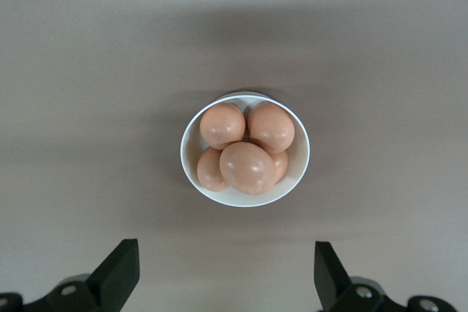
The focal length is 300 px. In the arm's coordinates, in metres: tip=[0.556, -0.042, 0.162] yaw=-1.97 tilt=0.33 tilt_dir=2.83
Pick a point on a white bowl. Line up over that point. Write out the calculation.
White bowl: at (193, 145)
Where the gripper would land: (231, 162)
Offset right in the picture ≈ -0.037 m
Offset up in the picture ≈ -0.005 m (measured in the arm's xy plane; from this camera angle, the point appears above the landing spot)
Picture right, in the arm's axes = (cos(yaw), sin(yaw)) = (cos(-1.97), sin(-1.97)) = (-0.389, -0.921)
Picture up, in the arm's axes = (-sin(yaw), cos(yaw)) = (0.921, -0.389)
Move = offset right × picture right + offset up × picture up = -0.037 × (-0.389, -0.921) + (-0.005) × (0.921, -0.389) = (0.010, 0.036) m
Goal = tip + move = (0.556, -0.042) + (0.010, 0.036) = (0.566, -0.006) m
Length of the move = √(0.010² + 0.036²) = 0.037 m
Lined up already (within 0.02 m)? 0.037 ≥ 0.02, so no
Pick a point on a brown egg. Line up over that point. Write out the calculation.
Brown egg: at (248, 167)
Where the gripper would land: (231, 162)
Offset right in the picture ≈ 0.014 m
Offset up in the picture ≈ -0.004 m
Picture right, in the arm's axes = (cos(yaw), sin(yaw)) = (cos(-1.97), sin(-1.97)) = (-0.389, -0.921)
Picture up, in the arm's axes = (-sin(yaw), cos(yaw)) = (0.921, -0.389)
Move = offset right × picture right + offset up × picture up = 0.014 × (-0.389, -0.921) + (-0.004) × (0.921, -0.389) = (-0.009, -0.011) m
Goal = tip + move = (0.556, -0.042) + (-0.009, -0.011) = (0.547, -0.053) m
Length of the move = √((-0.009)² + (-0.011)²) = 0.014 m
Lined up already (within 0.02 m)? 0.014 < 0.02, so yes
